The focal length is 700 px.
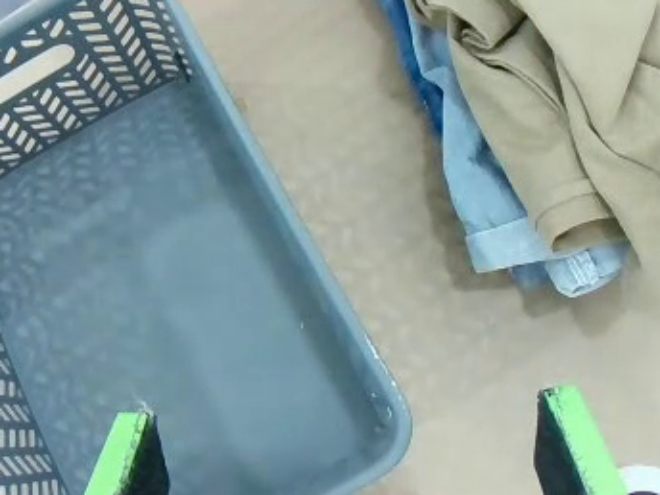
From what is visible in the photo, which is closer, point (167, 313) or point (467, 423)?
point (467, 423)

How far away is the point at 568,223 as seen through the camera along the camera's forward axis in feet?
1.109

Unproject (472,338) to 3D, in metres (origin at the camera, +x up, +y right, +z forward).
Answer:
(-0.056, 0.087, 0.418)

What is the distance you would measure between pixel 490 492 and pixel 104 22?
366 mm

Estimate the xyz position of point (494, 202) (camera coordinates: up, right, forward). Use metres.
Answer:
(0.024, 0.091, 0.378)

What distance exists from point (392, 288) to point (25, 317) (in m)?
0.246

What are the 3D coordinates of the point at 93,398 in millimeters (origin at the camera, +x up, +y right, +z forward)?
(-99, -152, 424)

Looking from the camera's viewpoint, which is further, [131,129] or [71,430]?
[131,129]

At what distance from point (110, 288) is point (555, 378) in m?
0.288

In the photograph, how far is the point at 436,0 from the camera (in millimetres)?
344

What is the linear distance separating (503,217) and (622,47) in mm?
113

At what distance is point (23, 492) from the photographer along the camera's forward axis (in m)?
0.359

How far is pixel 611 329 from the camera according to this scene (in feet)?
1.348

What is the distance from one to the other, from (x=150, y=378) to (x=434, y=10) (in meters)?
0.279

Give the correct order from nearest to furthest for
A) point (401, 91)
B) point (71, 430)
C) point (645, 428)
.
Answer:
point (645, 428)
point (71, 430)
point (401, 91)

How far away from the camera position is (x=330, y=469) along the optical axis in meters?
0.401

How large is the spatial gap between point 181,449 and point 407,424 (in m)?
0.185

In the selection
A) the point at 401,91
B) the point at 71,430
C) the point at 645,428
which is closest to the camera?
the point at 645,428

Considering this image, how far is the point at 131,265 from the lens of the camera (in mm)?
442

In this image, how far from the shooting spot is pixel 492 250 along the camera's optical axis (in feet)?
1.224

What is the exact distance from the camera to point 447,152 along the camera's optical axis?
393 mm

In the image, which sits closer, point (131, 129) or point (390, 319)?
point (390, 319)

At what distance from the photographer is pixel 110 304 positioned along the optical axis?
17.20 inches
